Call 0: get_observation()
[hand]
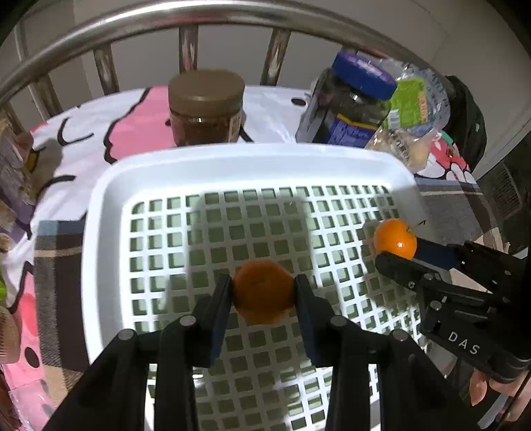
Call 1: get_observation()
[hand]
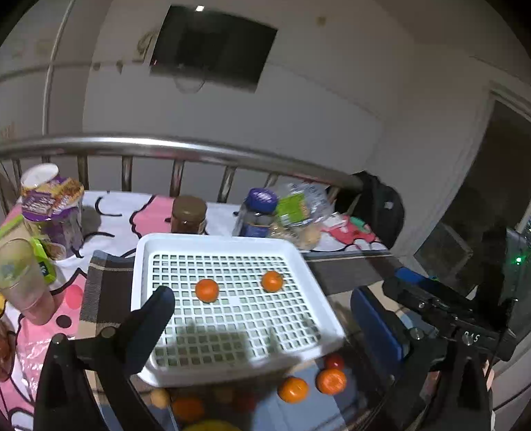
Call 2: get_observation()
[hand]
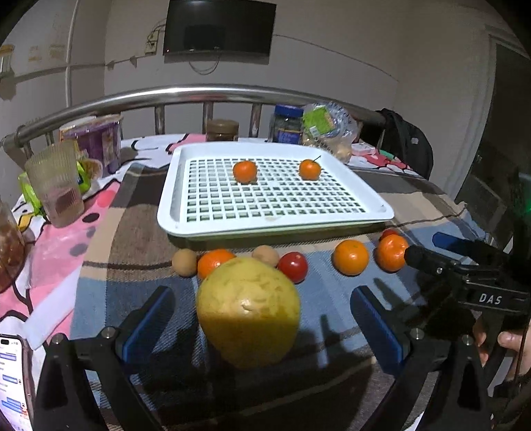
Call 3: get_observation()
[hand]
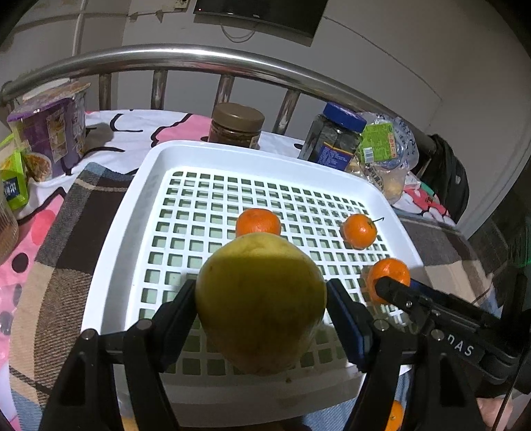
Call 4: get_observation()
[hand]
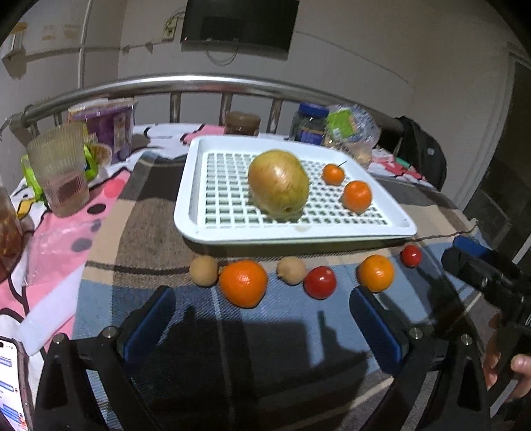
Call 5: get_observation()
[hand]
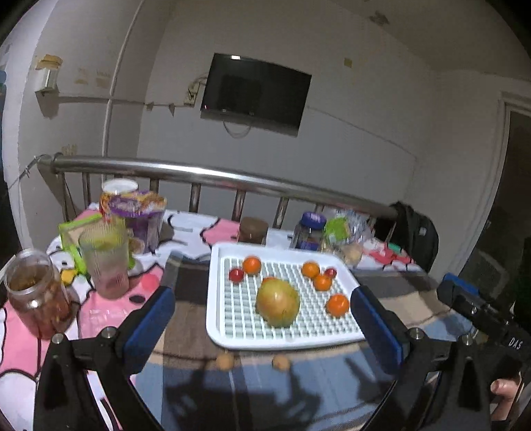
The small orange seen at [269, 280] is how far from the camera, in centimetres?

about 32.0 centimetres

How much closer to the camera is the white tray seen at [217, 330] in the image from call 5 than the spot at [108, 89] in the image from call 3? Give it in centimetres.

5.3 centimetres

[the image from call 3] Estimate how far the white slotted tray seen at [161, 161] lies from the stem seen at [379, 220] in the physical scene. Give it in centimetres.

about 28.7 centimetres

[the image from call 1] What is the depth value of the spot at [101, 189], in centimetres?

about 134.1 centimetres

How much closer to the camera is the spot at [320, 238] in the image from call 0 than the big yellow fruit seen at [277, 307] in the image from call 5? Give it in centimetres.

11.4 centimetres

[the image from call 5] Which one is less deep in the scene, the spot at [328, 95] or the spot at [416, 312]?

the spot at [416, 312]

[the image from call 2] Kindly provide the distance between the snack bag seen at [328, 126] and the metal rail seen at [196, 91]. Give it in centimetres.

about 36.3 centimetres

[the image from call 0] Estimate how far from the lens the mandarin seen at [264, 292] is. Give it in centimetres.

about 9.9 centimetres

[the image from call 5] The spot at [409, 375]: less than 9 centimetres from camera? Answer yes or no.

yes

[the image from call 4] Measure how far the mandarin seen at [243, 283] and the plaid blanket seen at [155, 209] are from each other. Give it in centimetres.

about 14.4 centimetres

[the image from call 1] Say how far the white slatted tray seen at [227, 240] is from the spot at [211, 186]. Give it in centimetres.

about 138.0 centimetres

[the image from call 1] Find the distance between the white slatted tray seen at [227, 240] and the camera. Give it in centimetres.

about 39.7 centimetres

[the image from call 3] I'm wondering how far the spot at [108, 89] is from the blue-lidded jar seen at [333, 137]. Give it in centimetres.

about 47.8 centimetres

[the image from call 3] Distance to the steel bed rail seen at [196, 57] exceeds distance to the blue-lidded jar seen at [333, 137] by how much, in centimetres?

about 5.4 centimetres

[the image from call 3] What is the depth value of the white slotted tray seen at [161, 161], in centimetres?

about 20.4 centimetres

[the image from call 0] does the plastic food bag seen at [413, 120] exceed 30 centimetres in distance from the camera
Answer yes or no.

no

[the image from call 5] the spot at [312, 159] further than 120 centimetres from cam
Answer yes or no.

yes

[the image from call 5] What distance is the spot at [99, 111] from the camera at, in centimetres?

about 77.2 centimetres

